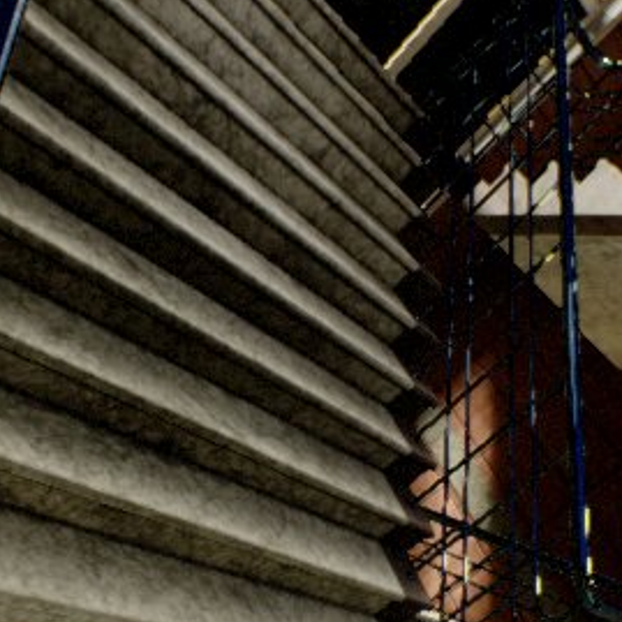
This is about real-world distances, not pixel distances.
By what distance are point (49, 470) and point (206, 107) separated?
1700 mm

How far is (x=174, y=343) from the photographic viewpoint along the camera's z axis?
2.63m

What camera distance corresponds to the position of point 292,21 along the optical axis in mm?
3986

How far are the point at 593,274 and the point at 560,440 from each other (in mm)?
2286

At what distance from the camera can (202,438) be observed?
8.30 ft

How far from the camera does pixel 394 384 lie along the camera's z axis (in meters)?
3.55

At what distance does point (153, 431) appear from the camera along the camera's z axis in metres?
2.44

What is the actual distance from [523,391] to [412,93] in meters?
2.97

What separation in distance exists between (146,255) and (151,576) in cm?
115

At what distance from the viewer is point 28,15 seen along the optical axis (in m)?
2.54

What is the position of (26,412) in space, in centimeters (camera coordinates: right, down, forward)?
(-83, 31, 212)

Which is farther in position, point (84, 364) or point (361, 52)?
point (361, 52)

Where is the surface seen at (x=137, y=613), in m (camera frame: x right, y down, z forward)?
(-0.52, 0.90, 2.04)

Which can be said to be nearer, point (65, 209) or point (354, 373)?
point (65, 209)

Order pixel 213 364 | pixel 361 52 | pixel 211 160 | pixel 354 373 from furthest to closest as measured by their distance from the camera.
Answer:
pixel 361 52 > pixel 354 373 > pixel 211 160 > pixel 213 364

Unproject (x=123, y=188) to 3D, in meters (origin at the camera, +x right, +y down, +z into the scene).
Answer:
(-0.62, -0.37, 2.55)

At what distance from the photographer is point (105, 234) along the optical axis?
262cm

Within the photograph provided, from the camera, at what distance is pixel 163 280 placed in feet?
8.84

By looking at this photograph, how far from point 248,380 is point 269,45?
1.68 metres

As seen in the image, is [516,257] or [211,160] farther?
[516,257]

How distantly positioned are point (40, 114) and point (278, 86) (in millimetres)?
1265

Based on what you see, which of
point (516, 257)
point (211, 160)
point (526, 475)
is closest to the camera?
point (211, 160)

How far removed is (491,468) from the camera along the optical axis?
7.14m
